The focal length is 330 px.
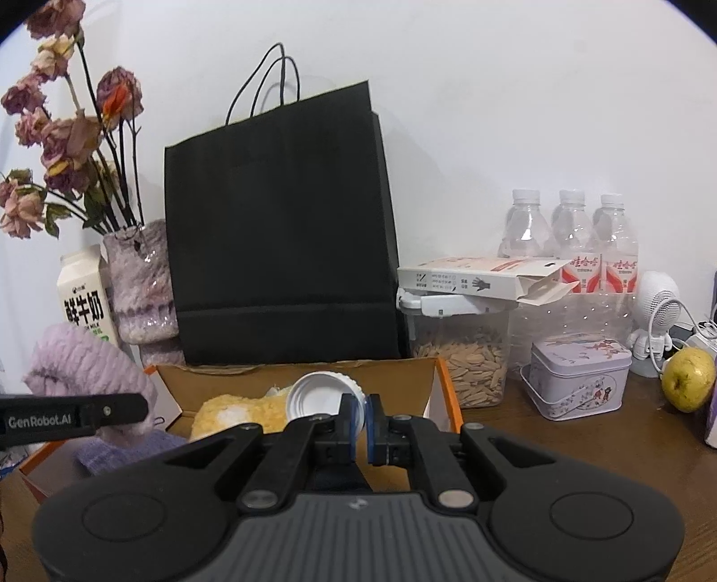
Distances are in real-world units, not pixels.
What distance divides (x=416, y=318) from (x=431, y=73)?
0.987 feet

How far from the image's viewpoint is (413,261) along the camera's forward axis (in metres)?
0.40

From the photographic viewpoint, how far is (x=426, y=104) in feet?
1.08

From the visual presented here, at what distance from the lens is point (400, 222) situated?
384 millimetres

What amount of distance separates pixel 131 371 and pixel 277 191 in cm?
19.9

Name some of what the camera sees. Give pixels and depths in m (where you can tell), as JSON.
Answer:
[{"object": "white lid", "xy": [318, 396], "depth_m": 0.154}, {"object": "seed jar", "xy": [457, 354], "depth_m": 0.314}, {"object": "yellow-green fruit", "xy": [688, 378]}, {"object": "small tin", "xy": [578, 376], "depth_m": 0.261}]

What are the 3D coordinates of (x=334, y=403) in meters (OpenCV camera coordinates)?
(-0.011, 0.037, 0.152)

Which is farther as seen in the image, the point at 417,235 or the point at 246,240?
the point at 417,235

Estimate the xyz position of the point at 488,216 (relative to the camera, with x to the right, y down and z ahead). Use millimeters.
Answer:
(154, -129, 362)

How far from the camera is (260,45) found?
0.33 metres

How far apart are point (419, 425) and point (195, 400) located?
0.33 meters

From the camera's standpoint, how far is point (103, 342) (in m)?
0.17

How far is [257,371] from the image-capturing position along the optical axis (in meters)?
0.32

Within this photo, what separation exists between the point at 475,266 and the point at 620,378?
0.19m

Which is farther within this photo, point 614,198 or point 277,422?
point 614,198

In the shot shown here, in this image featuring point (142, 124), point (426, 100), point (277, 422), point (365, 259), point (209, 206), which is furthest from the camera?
point (142, 124)

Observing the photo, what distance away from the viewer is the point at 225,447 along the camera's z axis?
0.260 ft

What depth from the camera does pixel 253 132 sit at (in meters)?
0.27
